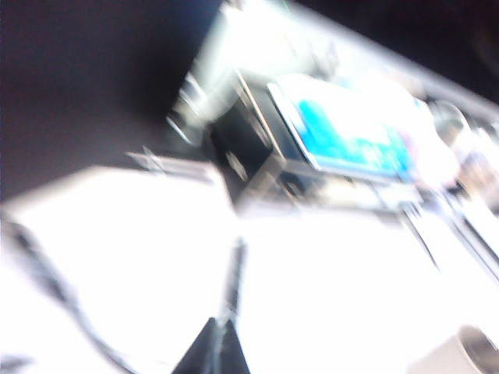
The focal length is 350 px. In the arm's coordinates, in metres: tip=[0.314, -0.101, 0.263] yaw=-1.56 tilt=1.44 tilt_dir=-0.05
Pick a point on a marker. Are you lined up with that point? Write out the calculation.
Marker: at (233, 280)
Going straight down, the gripper lands: below the image
Offset right in the image ≈ 0.096 m
Offset up in the image ≈ 0.209 m
Image right, in the arm's axes = (cos(yaw), sin(yaw)) = (cos(-1.56), sin(-1.56)) = (0.011, -1.000)
Image up, in the arm's axes = (-sin(yaw), cos(yaw)) = (1.000, 0.011)
Move = offset right · image right + offset up · image up = 0.096 · (0.011, -1.000) + 0.209 · (1.000, 0.011) = (0.210, -0.094) m
Goal = tip + move = (0.314, -0.101) + (0.210, -0.094) = (0.524, -0.195) m
Length of the move = √(0.210² + (-0.094)²) = 0.230 m
Lined up (within 0.02 m)? 0.230 ≥ 0.02, so no
